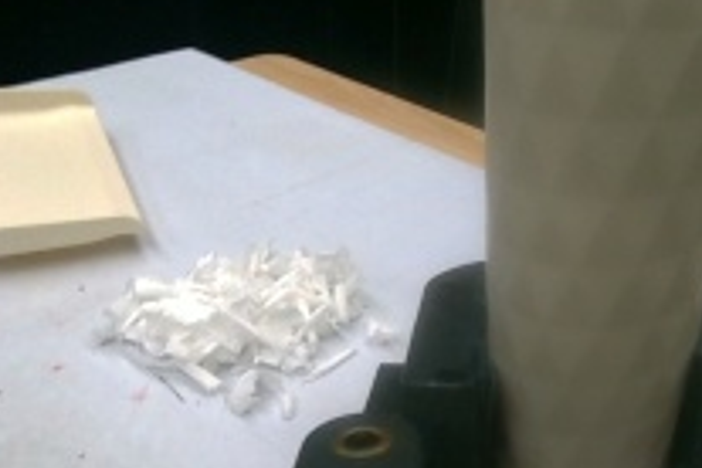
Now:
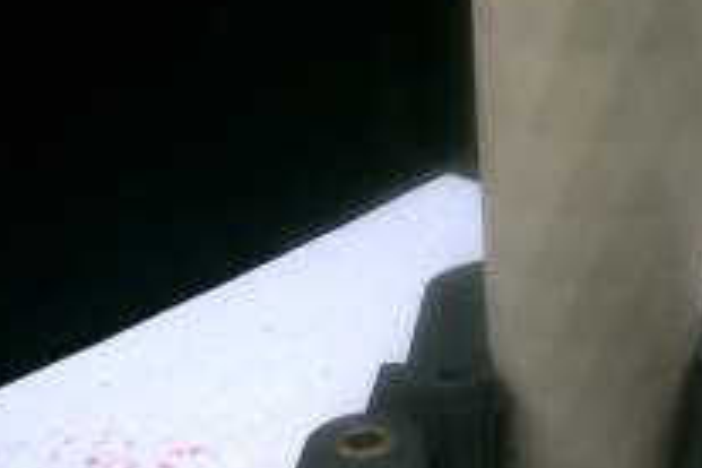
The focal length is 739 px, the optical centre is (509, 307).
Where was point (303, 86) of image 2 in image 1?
out of view
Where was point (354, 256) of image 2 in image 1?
[92, 88]
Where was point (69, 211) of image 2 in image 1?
out of view
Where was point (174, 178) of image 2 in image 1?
out of view
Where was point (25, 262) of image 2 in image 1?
out of view
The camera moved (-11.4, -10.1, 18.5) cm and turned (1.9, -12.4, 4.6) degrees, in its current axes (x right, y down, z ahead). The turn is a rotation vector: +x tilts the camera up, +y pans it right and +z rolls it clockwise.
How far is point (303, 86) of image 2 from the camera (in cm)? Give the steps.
In image 1: out of view, so can't triangulate
Estimated depth ≈ 115.6 cm
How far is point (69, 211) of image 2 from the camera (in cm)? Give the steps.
In image 1: out of view, so can't triangulate
Estimated depth ≈ 94.5 cm
